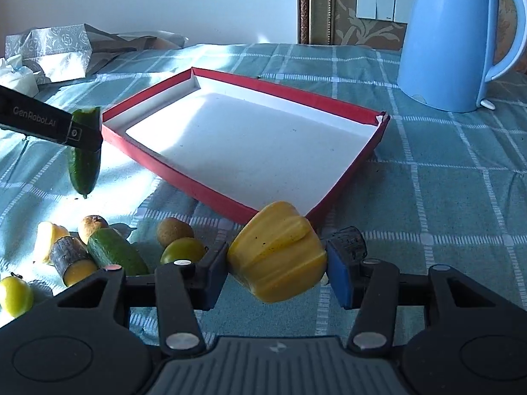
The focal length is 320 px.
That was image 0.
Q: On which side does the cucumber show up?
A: Left.
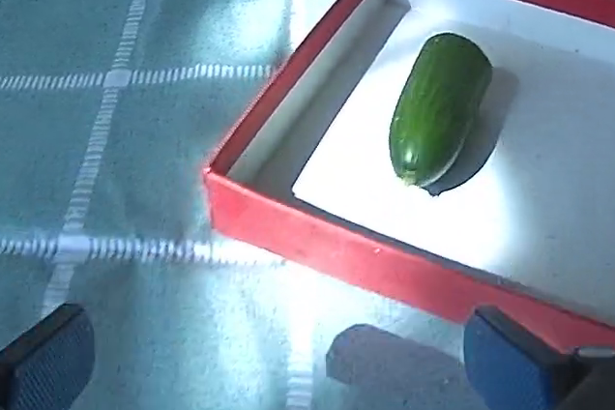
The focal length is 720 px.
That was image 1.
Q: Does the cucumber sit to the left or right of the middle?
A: Right.
